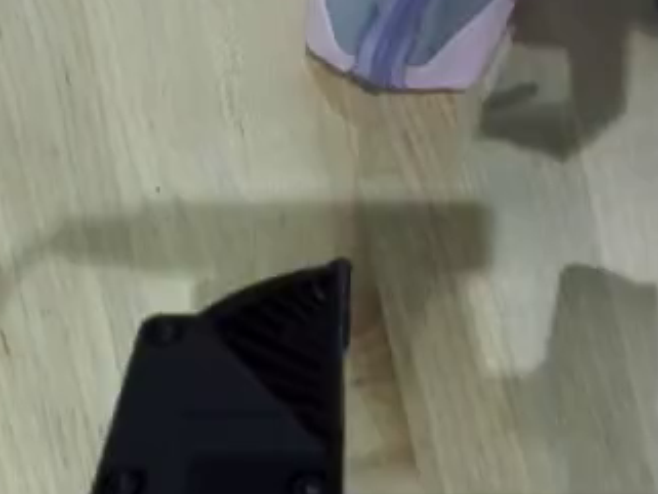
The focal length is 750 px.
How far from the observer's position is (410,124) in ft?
0.98

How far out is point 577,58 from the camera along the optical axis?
30.2 centimetres

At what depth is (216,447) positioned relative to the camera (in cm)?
11.9

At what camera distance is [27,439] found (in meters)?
0.29

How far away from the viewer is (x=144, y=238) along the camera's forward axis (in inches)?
11.67

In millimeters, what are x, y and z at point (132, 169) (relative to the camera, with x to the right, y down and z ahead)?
(-78, -31, 298)

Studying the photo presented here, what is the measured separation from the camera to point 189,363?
137mm

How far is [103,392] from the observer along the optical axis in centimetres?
29.3

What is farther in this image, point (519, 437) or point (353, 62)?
point (519, 437)

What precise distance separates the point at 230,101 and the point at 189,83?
18 millimetres

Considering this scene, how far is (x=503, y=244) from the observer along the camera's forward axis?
0.30m

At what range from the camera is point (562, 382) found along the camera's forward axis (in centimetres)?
29.5

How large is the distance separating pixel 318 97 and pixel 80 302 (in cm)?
12.4

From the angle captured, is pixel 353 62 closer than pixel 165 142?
Yes

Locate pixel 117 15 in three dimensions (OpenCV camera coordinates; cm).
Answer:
(-8.4, -9.3, 30.1)

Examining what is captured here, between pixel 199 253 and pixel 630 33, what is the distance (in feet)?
0.64

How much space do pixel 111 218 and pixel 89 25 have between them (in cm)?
7.8

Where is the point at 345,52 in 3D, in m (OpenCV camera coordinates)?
(0.006, -0.071, 0.271)

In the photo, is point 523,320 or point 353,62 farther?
point 523,320

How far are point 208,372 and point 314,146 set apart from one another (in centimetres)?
17.6
